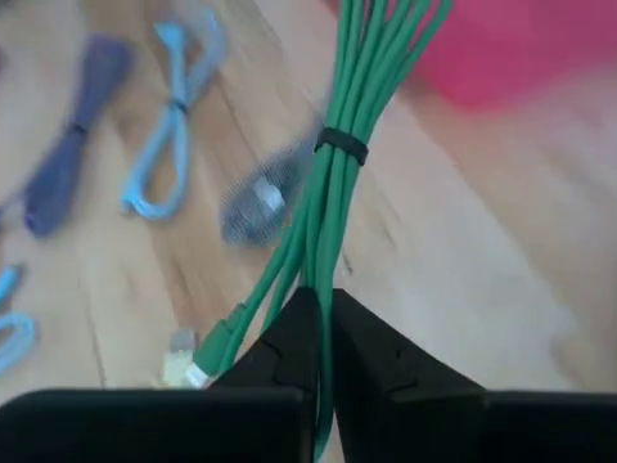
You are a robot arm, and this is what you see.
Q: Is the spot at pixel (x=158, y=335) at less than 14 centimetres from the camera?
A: no
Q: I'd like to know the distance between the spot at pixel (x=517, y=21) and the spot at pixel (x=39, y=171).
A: 0.327 metres
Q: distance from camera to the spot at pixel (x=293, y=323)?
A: 0.082 metres
